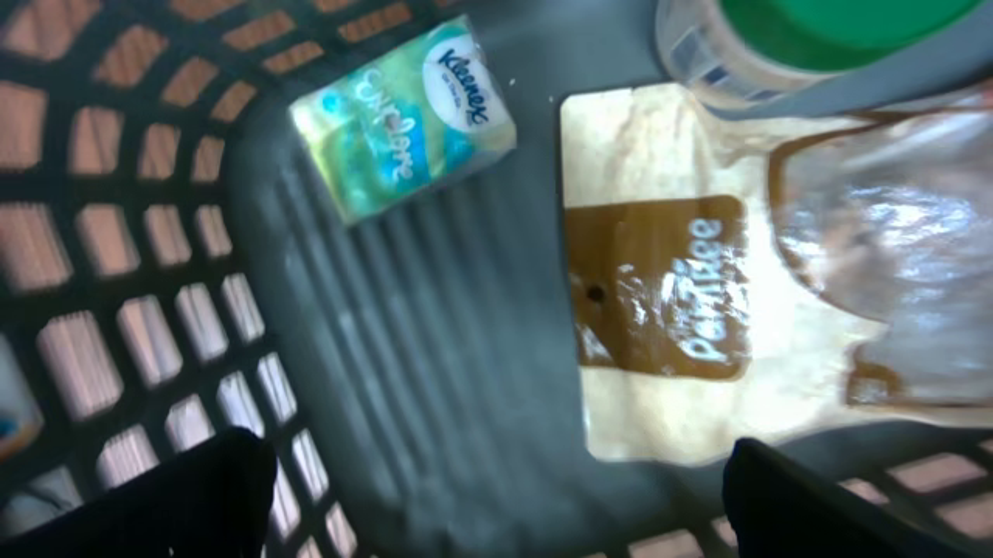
I can touch the green packet at pixel (405, 126) with my fingertips by moving three centimetres left, four centimetres up and twelve centimetres forward.
